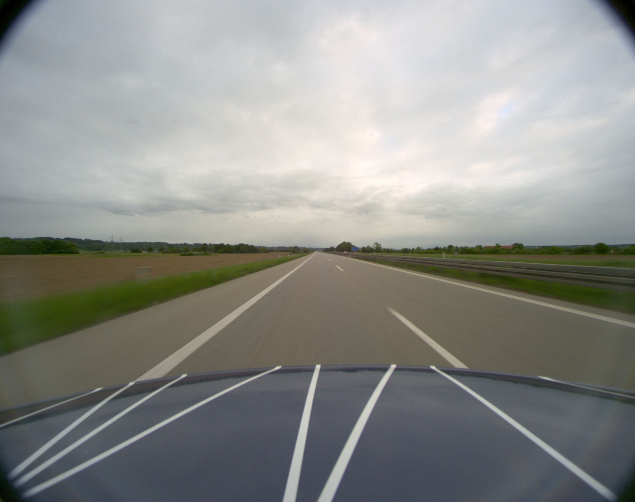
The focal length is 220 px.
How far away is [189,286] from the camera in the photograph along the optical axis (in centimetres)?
964

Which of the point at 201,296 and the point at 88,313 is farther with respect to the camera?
the point at 201,296

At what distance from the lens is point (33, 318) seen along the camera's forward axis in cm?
480

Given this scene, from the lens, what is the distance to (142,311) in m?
6.73

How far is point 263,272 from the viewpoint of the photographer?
19037mm

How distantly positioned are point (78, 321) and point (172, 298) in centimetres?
316

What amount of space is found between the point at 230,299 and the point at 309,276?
6.83 m

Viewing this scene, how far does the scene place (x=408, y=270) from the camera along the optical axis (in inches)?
640

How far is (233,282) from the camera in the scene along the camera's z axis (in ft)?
43.1

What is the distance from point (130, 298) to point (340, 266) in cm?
1763

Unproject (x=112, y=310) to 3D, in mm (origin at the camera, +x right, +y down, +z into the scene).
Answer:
(-5857, 1614, 6318)

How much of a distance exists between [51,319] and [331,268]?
16.9m

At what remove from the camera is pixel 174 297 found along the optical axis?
838cm

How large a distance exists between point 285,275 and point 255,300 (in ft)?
25.8

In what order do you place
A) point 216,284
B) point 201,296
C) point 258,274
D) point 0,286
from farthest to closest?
1. point 0,286
2. point 258,274
3. point 216,284
4. point 201,296

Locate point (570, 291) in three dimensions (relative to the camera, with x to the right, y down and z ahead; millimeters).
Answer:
(7602, 1154, 6721)

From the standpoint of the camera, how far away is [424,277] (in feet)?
40.8

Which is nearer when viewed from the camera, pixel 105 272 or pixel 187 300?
pixel 187 300

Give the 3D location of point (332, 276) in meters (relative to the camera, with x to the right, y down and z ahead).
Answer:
(0.86, 1.48, 14.25)

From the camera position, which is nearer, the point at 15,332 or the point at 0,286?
the point at 15,332

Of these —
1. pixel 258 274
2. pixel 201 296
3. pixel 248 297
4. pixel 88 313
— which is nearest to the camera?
pixel 88 313

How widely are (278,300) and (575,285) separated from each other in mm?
8599

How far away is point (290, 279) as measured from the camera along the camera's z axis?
13580 mm
